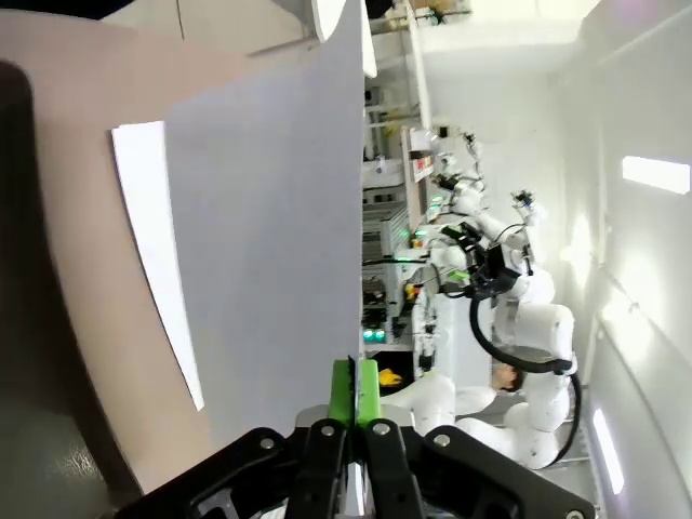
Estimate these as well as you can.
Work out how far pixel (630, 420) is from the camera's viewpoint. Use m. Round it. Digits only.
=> 2.59
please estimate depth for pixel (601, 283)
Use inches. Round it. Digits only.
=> 143
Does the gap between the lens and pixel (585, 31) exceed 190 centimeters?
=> Yes.
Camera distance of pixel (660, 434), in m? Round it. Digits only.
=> 2.04
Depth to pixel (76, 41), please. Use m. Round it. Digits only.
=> 0.24
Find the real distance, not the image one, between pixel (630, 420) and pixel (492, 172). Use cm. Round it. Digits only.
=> 350
